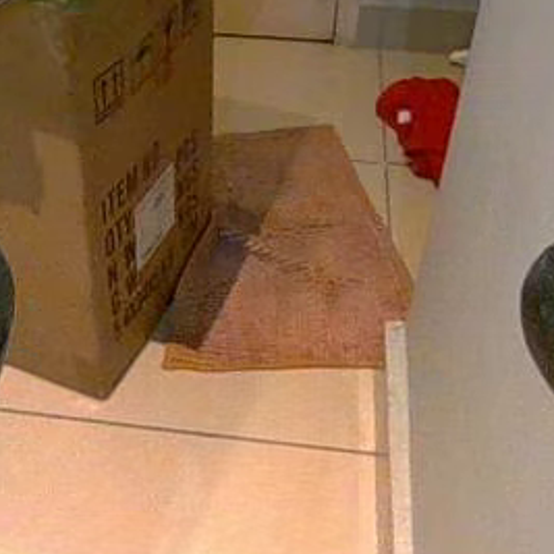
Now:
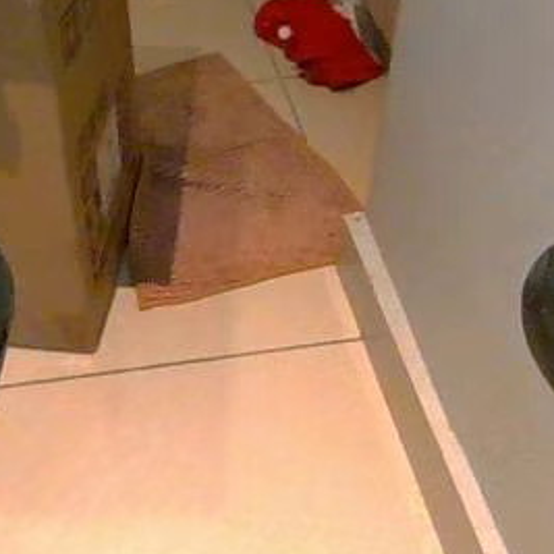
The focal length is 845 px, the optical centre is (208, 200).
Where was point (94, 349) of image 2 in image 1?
[106, 397]
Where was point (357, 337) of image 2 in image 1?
[371, 451]
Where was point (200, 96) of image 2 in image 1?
[297, 166]
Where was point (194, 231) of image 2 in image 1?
[241, 301]
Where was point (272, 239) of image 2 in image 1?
[317, 328]
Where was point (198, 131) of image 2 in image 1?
[282, 201]
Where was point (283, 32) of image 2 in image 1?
[402, 116]
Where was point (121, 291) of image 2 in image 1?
[151, 345]
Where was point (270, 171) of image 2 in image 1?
[340, 256]
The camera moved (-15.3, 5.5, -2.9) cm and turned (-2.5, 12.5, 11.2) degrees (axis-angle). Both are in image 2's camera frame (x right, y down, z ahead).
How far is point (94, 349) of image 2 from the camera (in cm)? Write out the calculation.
In image 1: (106, 397)
Lens distortion: small
Corrected for the turn = (106, 397) rotated by (2.5, -12.5, -11.2) degrees = (-47, 402)
Shift in x = -47 - 94 = -141 px
Pixels from centre = -47 - 208 = -255 px
Depth = (focal length × move right - pixels from centre × move ahead) / shift = (845 × (-15.3) - (-255) × (-2.9)) / (-141) = (-12928.5 - 739.5) / (-141) = -13668 / (-141) = 96.9 cm
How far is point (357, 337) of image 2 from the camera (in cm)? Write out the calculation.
In image 1: (371, 451)
Lens distortion: small
Corrected for the turn = (371, 451) rotated by (2.5, -12.5, -11.2) degrees = (225, 389)
Shift in x = 225 - 357 = -132 px
Pixels from centre = 225 - 208 = 17 px
Depth = (focal length × move right - pixels from centre × move ahead) / shift = (845 × (-15.3) - 17 × (-2.9)) / (-132) = (-12928.5 - (-49.3)) / (-132) = -12879.2 / (-132) = 97.6 cm
